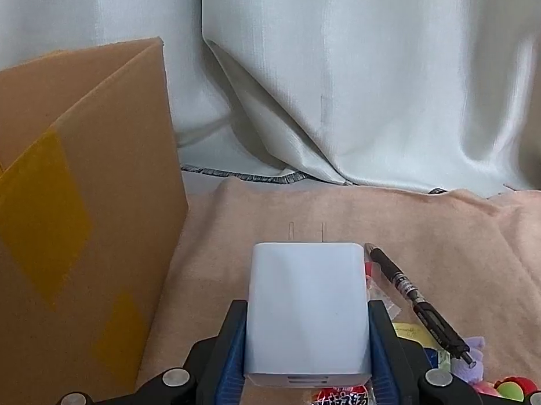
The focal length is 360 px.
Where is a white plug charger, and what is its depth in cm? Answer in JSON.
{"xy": [308, 309], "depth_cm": 11.1}
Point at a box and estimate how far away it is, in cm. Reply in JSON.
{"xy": [11, 251], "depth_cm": 9.3}
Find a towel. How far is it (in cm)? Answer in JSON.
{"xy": [504, 274], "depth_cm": 27.1}
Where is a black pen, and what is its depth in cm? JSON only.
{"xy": [417, 303], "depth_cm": 23.0}
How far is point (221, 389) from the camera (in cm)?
7.5
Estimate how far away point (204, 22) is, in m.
0.242
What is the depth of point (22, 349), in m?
0.095
